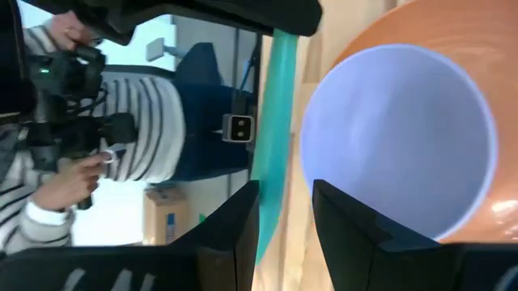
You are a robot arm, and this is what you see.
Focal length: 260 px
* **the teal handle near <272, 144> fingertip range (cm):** 2.1
